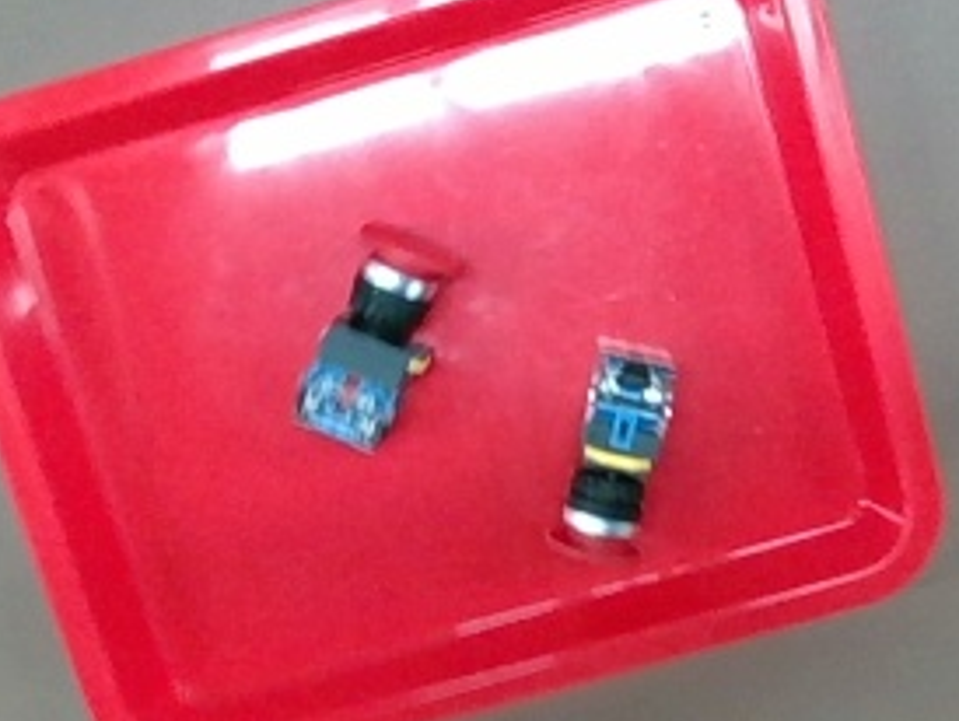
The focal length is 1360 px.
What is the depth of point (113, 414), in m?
0.516
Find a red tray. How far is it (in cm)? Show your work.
Pixel: (600, 113)
Opposite edges: (6, 471), (874, 222)
Size in the image = sqrt((874 - 6)**2 + (471 - 222)**2) = 903 px
Real size ~ 32.6 cm
Depth = focal length * real size / size in the image = 1360 * 32.6 / 903 = 49.1 cm
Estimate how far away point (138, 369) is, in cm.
51.3
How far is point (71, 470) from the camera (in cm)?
50.8
